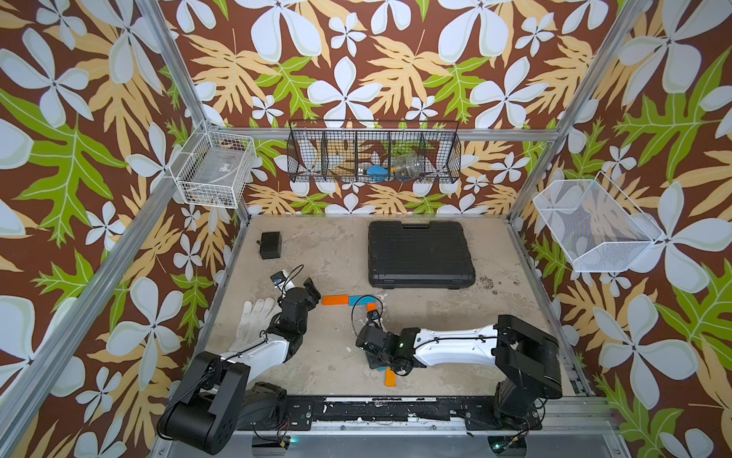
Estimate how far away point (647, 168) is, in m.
0.68
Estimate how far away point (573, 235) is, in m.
0.90
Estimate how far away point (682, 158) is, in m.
0.59
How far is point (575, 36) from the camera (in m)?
0.76
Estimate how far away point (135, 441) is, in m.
0.66
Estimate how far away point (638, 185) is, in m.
0.69
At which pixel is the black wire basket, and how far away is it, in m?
(324, 150), 0.978 m
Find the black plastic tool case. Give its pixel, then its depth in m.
(435, 254), 1.008 m
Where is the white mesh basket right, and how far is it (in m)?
(597, 228), 0.812 m
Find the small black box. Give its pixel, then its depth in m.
(270, 243), 1.087 m
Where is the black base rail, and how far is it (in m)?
(476, 415), 0.753 m
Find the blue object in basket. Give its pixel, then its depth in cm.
(378, 173), 96.4 cm
